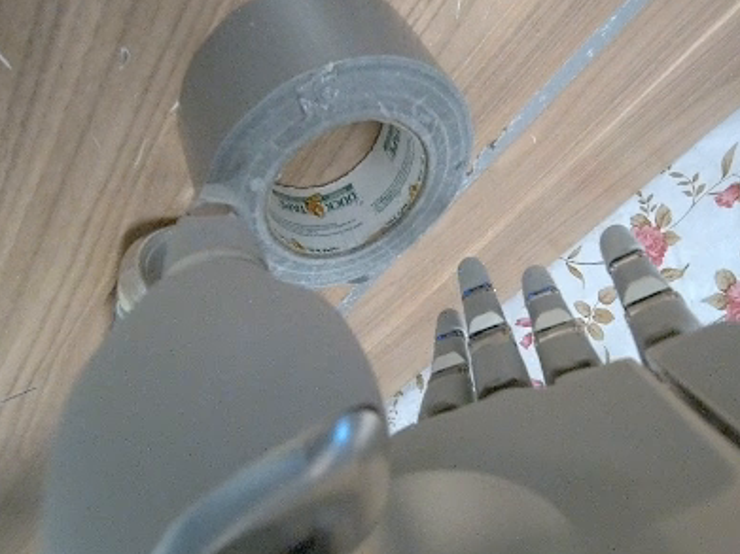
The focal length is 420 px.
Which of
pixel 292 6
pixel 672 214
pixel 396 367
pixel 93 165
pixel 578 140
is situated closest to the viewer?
pixel 292 6

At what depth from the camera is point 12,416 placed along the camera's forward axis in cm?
32.1

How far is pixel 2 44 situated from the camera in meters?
0.162

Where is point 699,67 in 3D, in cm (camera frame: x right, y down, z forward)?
(26.3, -15.4, 30.9)

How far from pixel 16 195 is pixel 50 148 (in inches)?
1.12

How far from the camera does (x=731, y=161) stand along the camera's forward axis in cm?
37.4

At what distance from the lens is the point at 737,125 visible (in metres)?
0.374

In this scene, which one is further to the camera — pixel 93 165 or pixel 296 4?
pixel 93 165

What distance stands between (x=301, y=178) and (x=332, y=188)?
0.018 m

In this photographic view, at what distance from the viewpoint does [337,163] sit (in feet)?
0.821

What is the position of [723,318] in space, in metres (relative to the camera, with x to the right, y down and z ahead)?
(0.336, 0.036, 0.359)

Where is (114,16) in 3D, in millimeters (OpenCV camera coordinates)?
(-90, -86, 166)

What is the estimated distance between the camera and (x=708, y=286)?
0.373m

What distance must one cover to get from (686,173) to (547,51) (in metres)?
0.263

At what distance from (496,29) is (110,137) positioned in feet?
0.647

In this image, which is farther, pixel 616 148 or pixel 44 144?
pixel 616 148

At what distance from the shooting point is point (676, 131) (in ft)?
1.205

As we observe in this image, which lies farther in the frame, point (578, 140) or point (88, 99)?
point (578, 140)

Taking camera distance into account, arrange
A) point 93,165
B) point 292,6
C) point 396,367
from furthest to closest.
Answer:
point 396,367 > point 93,165 > point 292,6

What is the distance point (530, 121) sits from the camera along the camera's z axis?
29.3cm

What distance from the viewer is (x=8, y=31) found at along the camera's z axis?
16.0 cm

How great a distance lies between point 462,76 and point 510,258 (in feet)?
0.757

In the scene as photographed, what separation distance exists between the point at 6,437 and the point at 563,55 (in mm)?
459
